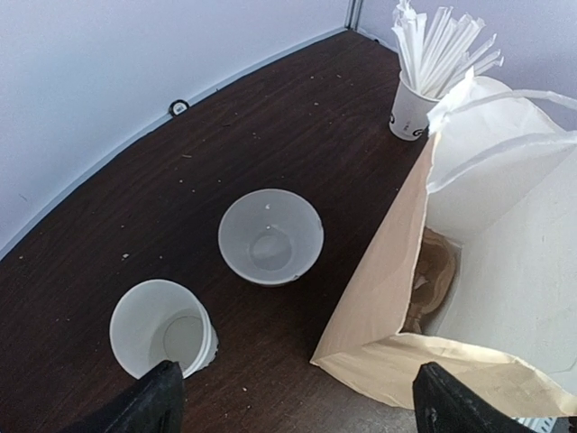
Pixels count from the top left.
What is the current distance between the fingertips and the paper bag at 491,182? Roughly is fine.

about 0.27 meters

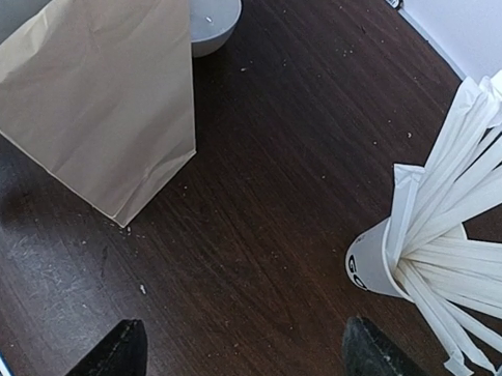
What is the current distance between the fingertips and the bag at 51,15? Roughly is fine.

about 0.12 meters

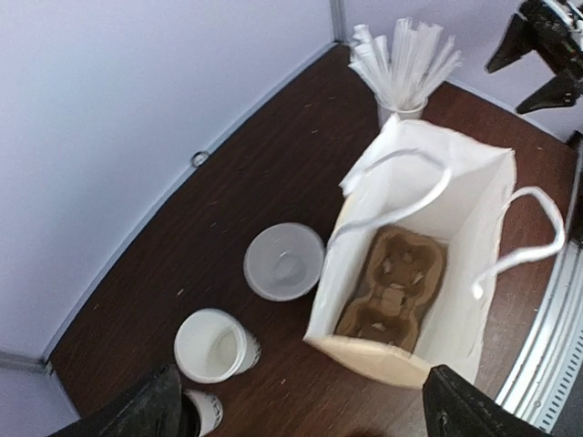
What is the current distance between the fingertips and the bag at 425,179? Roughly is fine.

about 0.28 meters

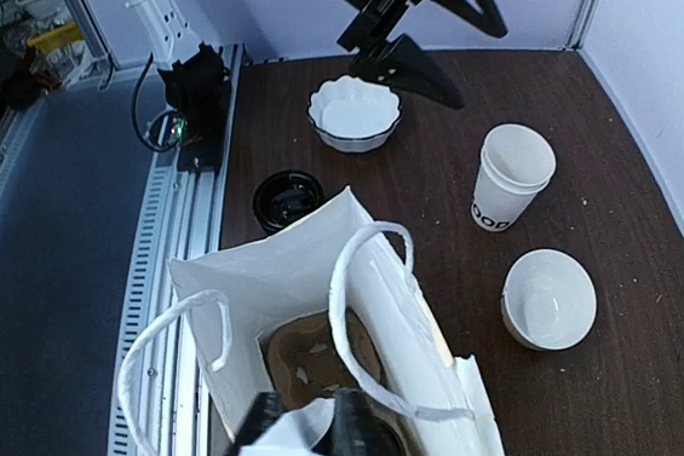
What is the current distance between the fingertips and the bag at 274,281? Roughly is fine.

about 0.20 meters

